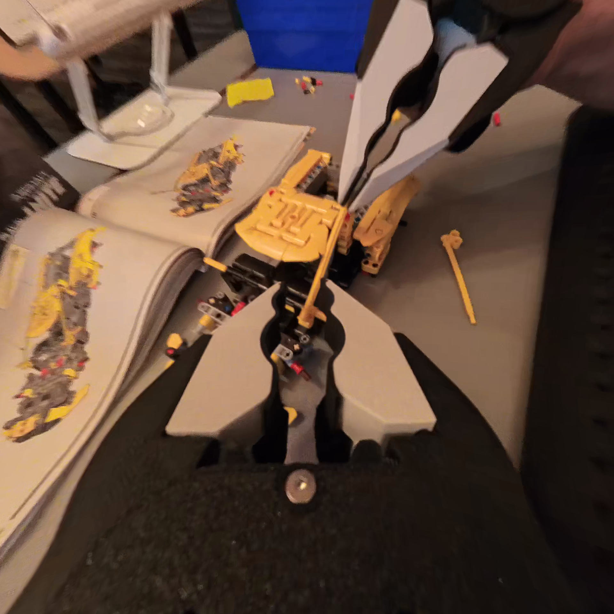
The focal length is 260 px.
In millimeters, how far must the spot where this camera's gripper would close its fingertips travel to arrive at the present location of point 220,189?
227

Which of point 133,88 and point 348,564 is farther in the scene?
point 133,88

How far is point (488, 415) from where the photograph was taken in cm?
16.8

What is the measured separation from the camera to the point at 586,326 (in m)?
0.170

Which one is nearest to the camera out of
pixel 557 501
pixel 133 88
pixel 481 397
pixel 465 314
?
pixel 557 501

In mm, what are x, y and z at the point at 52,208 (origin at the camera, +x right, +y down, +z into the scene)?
(-272, -105, 275)

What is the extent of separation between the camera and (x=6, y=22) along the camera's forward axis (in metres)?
0.229

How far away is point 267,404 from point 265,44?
24.65 inches

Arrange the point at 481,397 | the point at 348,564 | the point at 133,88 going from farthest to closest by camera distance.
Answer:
1. the point at 133,88
2. the point at 481,397
3. the point at 348,564

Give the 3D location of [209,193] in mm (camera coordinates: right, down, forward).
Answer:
(-114, -133, 301)

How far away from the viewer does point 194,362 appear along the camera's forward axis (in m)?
0.082

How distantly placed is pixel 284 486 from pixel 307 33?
59.8 cm

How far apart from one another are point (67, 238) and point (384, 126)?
0.946ft

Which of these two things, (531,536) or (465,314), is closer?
(531,536)

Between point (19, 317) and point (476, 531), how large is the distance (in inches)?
14.01

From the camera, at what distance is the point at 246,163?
0.338 meters

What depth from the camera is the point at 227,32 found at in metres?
2.615

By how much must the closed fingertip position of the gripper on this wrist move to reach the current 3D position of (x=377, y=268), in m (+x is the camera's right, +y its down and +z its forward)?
(0.060, -0.019, 0.066)

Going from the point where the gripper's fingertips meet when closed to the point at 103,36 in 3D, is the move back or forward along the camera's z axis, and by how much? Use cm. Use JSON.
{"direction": "forward", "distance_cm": 12.2}

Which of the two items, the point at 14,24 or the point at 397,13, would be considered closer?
the point at 397,13

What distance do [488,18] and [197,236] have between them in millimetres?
247

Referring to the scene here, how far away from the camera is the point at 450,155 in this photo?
0.301 meters

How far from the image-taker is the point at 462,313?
205mm

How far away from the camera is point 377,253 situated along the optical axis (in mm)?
202

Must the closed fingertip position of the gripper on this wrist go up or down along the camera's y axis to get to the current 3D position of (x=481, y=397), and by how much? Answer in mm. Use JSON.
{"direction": "down", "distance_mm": 76}

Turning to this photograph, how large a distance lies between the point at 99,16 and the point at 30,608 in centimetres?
44.1

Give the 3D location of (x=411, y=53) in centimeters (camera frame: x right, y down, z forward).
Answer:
(5.5, -13.3, 13.5)
